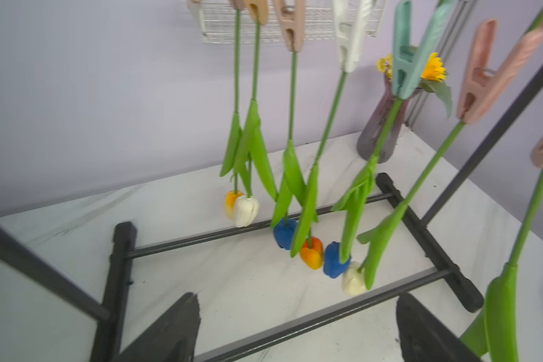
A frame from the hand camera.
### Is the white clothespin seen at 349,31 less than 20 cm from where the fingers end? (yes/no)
Yes

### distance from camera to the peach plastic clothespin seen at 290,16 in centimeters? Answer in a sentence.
The peach plastic clothespin seen at 290,16 appears at a camera distance of 18.7 cm.

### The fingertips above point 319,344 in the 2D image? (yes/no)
Yes.

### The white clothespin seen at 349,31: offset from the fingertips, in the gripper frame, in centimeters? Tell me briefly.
It's 3.0 cm right, 9.9 cm up and 9.6 cm forward.

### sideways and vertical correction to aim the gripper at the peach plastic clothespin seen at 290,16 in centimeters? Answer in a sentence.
Lining the jaws up with the peach plastic clothespin seen at 290,16 requires a translation of 0.8 cm left and 11.2 cm up.

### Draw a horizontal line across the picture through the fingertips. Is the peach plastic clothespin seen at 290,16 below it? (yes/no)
No.

